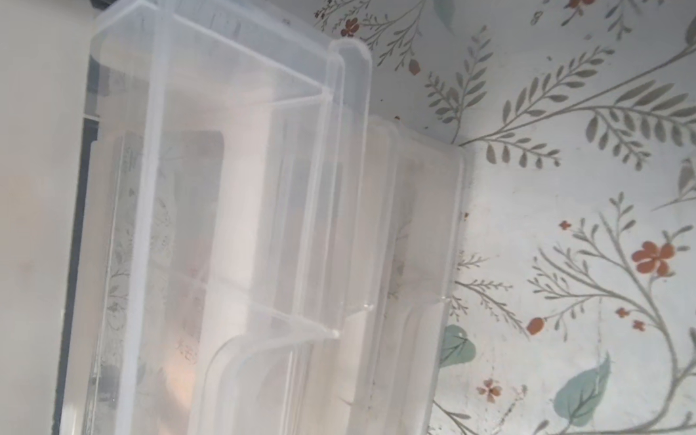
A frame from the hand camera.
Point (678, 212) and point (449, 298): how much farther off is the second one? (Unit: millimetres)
52
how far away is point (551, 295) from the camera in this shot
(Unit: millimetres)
222
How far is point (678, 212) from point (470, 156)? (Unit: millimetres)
88
